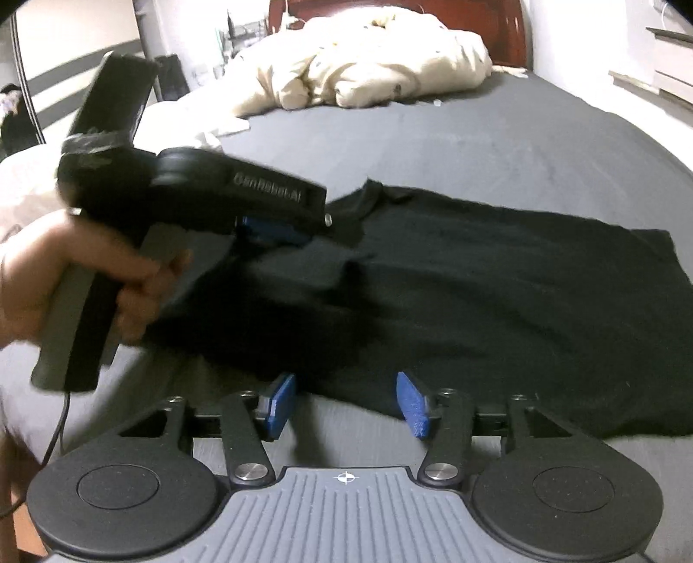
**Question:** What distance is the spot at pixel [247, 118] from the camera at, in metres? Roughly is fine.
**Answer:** approximately 0.71 m

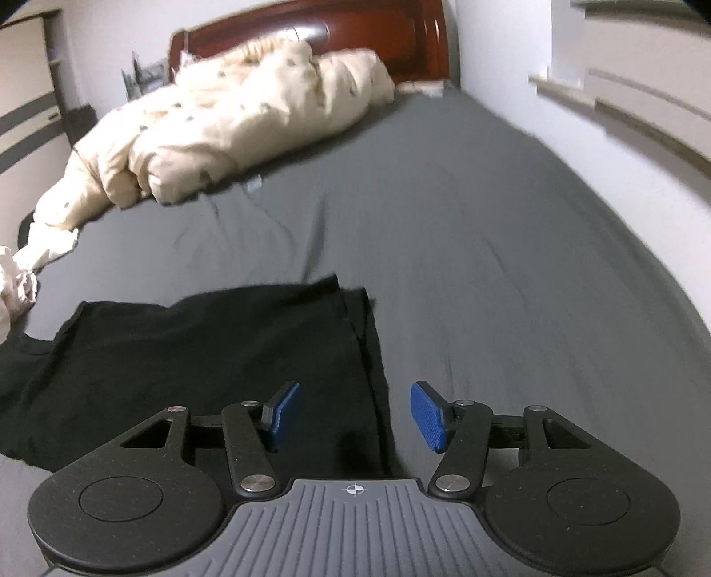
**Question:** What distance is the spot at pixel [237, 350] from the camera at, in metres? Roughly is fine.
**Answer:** approximately 0.25 m

